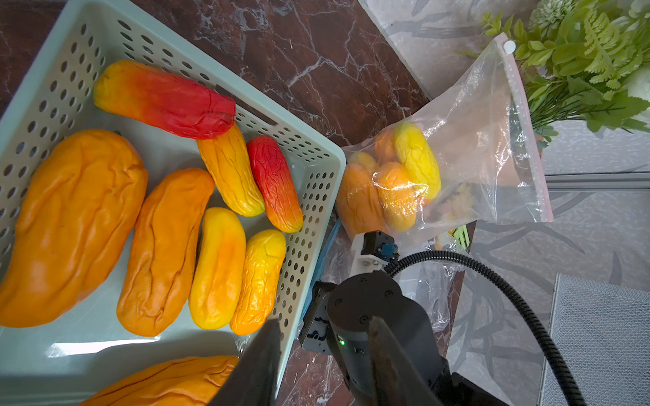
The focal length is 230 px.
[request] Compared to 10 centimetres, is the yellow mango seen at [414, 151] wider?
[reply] Nope.
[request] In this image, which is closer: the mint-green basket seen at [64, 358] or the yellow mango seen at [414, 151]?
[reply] mint-green basket
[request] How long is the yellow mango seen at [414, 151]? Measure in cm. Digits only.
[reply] 11.3
